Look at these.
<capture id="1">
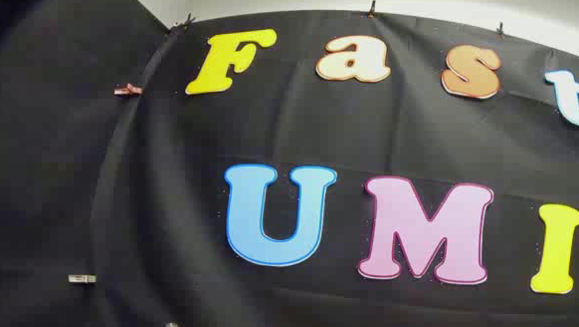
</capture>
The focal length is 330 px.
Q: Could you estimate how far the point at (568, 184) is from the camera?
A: 715 millimetres
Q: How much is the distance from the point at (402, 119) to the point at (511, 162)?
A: 352 millimetres
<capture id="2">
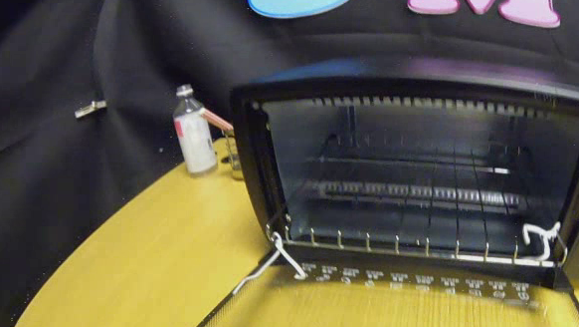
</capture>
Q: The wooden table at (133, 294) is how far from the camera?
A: 333 millimetres
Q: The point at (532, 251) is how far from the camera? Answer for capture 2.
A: 186 millimetres
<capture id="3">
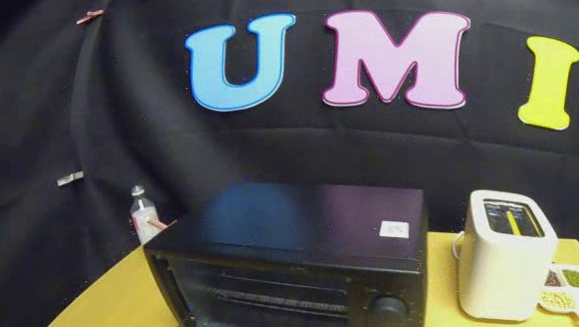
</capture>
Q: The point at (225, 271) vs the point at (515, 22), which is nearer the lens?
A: the point at (225, 271)
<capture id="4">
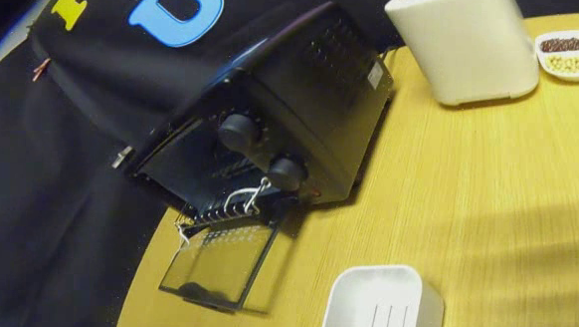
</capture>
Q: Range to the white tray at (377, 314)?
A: 205 millimetres
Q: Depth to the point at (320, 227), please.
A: 347 millimetres
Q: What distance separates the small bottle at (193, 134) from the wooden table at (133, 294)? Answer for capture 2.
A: 305 millimetres
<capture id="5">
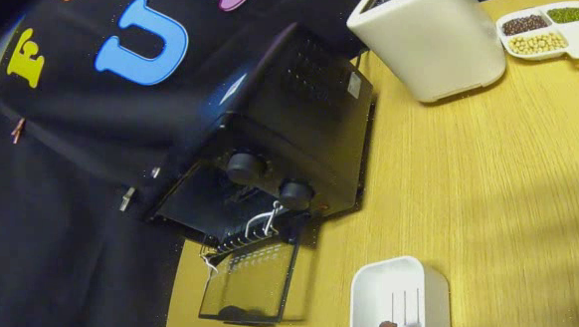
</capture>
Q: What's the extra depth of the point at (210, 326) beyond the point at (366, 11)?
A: 233 millimetres
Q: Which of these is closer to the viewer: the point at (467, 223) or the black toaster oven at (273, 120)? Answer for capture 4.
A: the point at (467, 223)
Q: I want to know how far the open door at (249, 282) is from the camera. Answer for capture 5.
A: 471 millimetres
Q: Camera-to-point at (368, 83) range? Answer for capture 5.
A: 496 millimetres
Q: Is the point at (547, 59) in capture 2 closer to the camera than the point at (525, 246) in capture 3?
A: nope
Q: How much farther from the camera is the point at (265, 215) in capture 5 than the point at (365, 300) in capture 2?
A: 188 millimetres
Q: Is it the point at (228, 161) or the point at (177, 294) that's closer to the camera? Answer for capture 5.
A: the point at (228, 161)
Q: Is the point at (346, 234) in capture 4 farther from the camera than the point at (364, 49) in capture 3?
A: nope
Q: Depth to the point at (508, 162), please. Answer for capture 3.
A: 711 millimetres
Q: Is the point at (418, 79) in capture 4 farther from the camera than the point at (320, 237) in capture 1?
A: nope
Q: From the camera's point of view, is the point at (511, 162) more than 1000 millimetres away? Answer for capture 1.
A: nope
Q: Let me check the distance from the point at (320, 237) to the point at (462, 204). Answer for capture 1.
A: 394 millimetres
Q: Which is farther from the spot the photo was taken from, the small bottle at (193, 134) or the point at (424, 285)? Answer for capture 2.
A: the small bottle at (193, 134)
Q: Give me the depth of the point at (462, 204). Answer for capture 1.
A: 772 millimetres
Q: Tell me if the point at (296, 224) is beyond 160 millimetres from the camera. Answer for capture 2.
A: yep
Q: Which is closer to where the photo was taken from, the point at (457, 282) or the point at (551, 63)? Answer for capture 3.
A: the point at (457, 282)
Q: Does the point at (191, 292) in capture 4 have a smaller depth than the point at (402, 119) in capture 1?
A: yep
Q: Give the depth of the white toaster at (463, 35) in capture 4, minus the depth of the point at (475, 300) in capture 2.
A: 71 millimetres
